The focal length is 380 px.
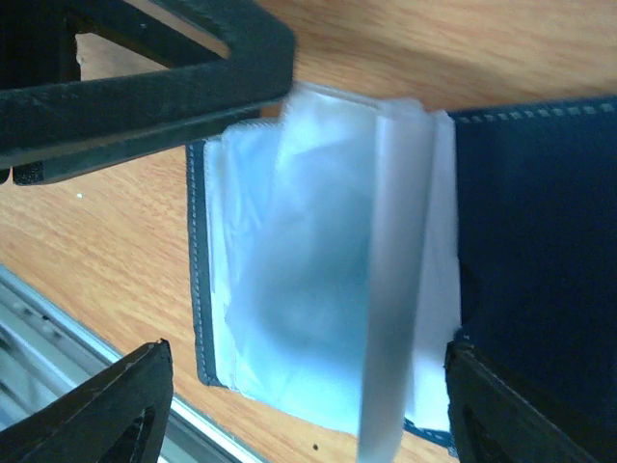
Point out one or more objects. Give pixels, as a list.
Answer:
- sleeves [289, 280]

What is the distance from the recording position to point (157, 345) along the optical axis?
91mm

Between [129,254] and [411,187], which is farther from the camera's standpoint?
[129,254]

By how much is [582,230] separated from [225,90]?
0.095m

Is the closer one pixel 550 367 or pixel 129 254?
pixel 550 367

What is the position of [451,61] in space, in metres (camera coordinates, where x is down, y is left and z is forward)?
(-0.049, -0.042, 0.110)

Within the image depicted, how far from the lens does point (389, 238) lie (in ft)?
0.320

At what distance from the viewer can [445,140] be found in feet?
0.347

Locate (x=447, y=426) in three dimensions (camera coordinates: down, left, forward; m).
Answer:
(0.062, -0.045, 0.118)

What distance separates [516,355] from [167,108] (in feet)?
0.374

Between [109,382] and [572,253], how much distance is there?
0.374ft

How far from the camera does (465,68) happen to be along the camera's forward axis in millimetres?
108

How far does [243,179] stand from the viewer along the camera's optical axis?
0.413ft

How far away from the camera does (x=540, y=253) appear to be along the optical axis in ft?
0.338

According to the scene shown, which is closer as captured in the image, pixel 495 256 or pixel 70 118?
pixel 70 118

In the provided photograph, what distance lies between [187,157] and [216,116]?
0.239ft

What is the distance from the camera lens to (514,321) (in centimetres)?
10.9

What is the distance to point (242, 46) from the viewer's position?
78 millimetres
